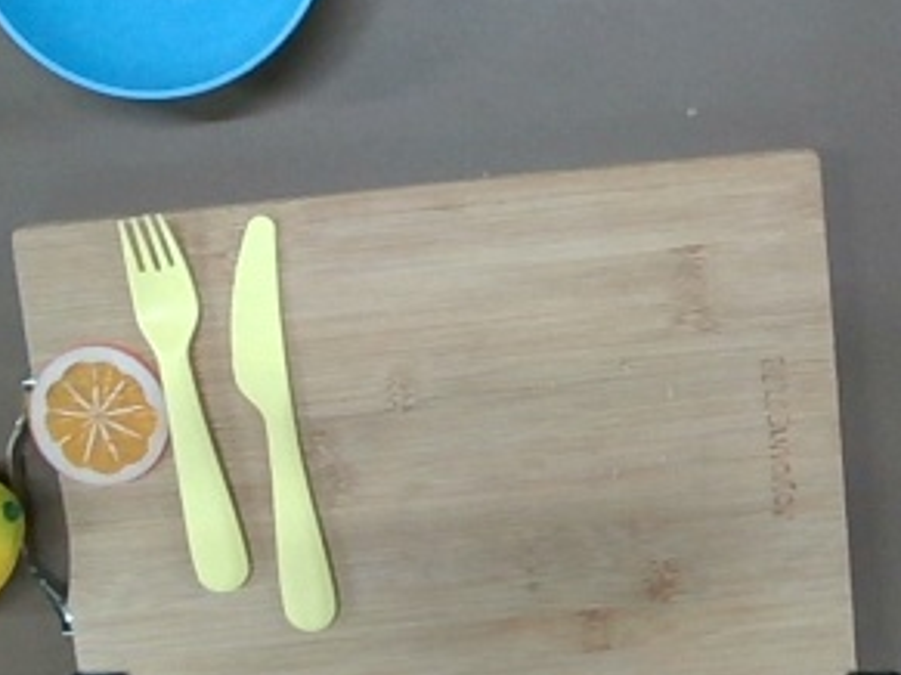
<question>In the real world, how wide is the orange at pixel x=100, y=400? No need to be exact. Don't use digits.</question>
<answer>five centimetres</answer>
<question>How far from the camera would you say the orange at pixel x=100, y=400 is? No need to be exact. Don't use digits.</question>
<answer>forty-nine centimetres</answer>
